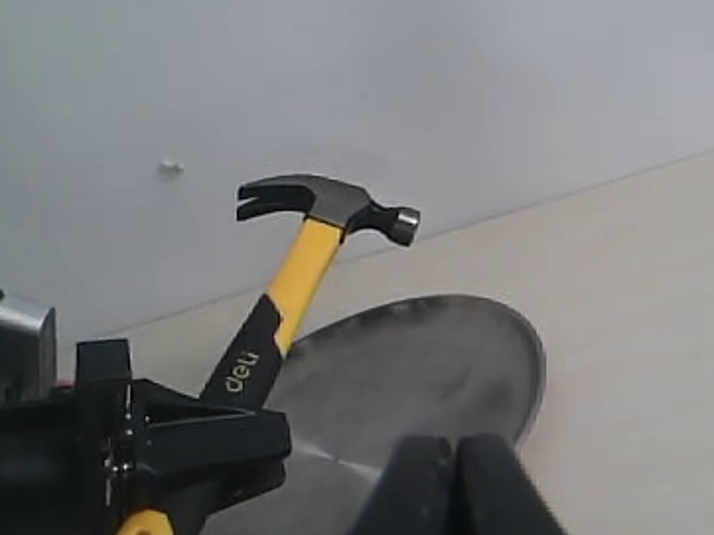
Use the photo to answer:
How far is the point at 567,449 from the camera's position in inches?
18.22

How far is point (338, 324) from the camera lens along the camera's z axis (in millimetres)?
654

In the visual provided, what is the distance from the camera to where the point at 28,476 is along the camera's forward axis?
1.198ft

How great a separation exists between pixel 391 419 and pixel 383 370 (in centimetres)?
5.5

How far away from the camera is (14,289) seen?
896 millimetres

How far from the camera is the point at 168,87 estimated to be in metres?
0.737

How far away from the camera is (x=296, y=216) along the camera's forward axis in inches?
30.59

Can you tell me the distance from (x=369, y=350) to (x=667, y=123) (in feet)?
0.849

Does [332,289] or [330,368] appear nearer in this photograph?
[330,368]

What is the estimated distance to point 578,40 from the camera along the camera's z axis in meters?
0.637

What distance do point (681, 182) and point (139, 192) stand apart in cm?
42.5

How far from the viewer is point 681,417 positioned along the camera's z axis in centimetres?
44.4

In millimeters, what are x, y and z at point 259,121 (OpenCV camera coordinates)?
(-73, -109, 735)

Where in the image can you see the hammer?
(290, 271)

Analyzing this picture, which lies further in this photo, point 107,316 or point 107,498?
point 107,316

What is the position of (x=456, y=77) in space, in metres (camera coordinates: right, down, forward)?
(0.070, -0.133, 0.675)

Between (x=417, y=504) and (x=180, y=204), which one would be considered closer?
(x=417, y=504)

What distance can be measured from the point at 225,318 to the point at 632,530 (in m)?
0.468
